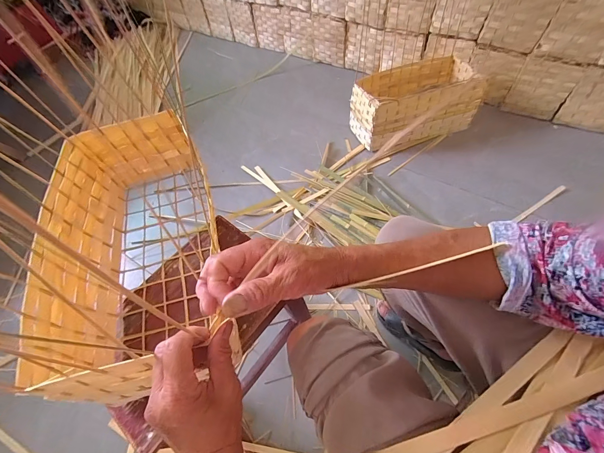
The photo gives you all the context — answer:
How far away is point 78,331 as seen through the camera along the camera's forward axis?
38.8cm

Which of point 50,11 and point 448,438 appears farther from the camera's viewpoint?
point 50,11

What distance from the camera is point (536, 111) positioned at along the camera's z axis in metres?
1.124

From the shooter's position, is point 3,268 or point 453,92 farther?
point 3,268

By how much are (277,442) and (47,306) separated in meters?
0.573

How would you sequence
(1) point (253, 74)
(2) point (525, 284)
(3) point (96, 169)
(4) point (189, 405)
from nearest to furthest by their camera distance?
(4) point (189, 405)
(2) point (525, 284)
(3) point (96, 169)
(1) point (253, 74)

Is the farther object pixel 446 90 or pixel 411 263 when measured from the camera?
pixel 446 90

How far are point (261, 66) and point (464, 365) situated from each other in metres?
1.655

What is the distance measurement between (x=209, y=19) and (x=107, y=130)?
170.0 cm

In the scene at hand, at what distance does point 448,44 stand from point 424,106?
348 mm

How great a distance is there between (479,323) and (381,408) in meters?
0.151

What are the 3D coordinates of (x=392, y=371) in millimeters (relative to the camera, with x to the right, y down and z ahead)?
(109, 175, 347)

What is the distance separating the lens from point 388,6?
3.792ft

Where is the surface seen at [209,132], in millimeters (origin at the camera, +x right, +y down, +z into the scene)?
(-427, -434, 1322)

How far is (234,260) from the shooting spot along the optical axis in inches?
10.28

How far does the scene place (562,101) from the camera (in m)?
1.047

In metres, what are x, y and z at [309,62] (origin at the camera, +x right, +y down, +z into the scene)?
(0.043, -0.895, 1.557)

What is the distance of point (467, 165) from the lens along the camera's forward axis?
105.4 centimetres

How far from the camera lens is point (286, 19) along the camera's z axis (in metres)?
1.489

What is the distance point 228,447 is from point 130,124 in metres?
0.520

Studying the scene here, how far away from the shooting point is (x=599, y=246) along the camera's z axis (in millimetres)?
232

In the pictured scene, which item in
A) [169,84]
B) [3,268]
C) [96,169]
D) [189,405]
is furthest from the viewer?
[169,84]

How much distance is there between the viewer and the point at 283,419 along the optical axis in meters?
0.698
